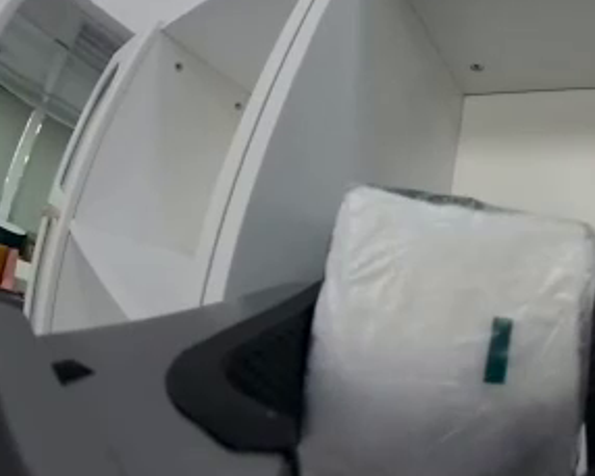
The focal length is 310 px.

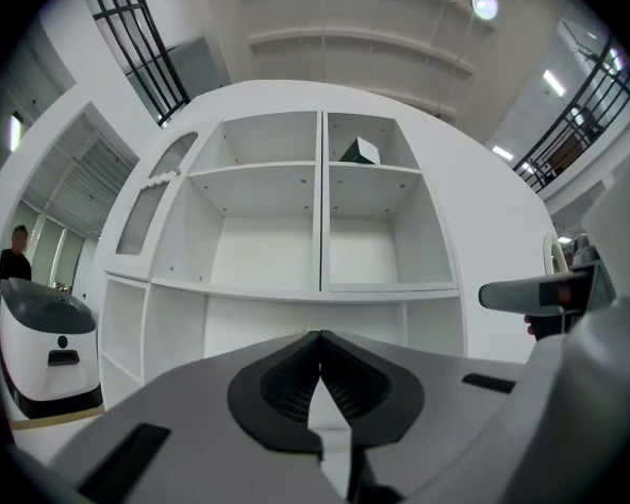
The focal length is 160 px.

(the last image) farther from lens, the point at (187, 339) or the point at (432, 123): The point at (432, 123)
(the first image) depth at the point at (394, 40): 20.6cm
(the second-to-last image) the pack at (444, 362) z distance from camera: 7.1cm
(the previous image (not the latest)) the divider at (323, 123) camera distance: 17.9cm
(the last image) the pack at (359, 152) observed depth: 35.5cm
